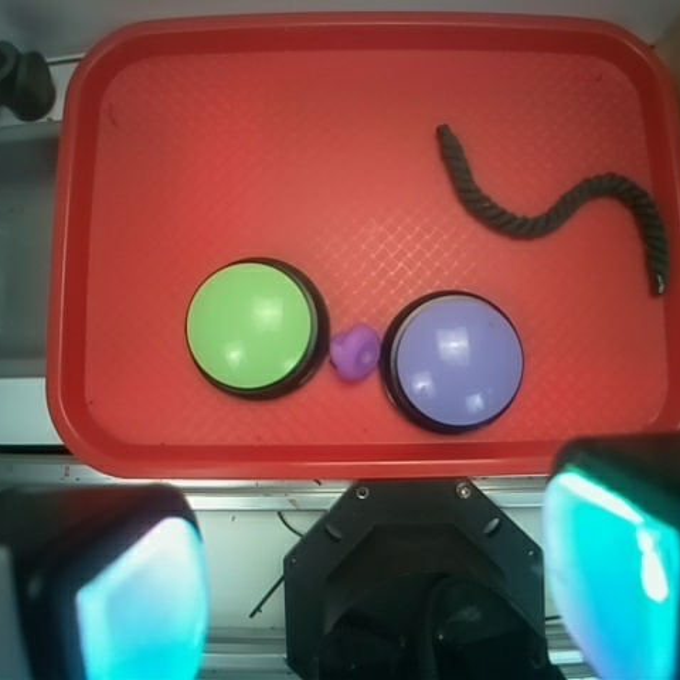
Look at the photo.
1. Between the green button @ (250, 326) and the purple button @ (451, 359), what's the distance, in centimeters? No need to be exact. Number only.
13
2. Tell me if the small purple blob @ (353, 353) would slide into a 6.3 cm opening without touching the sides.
Yes
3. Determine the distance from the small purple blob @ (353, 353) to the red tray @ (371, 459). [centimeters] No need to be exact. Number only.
7
